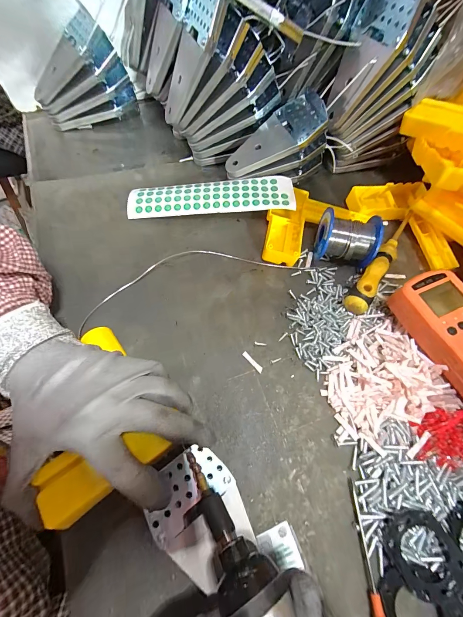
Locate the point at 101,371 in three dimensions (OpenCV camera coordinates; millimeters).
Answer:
(-103, 50, 222)

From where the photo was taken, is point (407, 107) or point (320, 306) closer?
point (320, 306)

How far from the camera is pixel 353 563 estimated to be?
0.754 ft

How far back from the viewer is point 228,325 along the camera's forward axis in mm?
321

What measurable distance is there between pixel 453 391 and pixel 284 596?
8.89 inches

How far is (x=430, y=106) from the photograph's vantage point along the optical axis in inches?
13.89

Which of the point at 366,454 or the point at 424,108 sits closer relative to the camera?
the point at 366,454

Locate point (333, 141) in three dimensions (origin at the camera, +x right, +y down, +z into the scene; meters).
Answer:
(0.146, -0.239, 0.400)

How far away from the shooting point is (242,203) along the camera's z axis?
370 millimetres

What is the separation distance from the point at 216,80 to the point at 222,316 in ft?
0.931

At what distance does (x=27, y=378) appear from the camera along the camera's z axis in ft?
0.725

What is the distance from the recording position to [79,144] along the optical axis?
466mm

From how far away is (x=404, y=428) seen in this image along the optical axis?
26.8cm

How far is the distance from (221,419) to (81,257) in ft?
0.854

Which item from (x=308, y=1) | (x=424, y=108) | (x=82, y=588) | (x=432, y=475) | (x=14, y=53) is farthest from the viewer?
(x=14, y=53)

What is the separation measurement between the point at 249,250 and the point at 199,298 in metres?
0.095

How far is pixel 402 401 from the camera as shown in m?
0.271

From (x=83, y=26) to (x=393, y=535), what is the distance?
700 mm

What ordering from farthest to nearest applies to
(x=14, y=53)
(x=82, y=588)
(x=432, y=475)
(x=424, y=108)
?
(x=14, y=53) → (x=424, y=108) → (x=432, y=475) → (x=82, y=588)

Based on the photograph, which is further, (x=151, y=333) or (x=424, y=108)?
(x=424, y=108)

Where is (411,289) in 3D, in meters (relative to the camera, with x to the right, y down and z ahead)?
(0.179, -0.019, 0.278)

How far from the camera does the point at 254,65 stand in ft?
1.114

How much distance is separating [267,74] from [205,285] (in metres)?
0.279
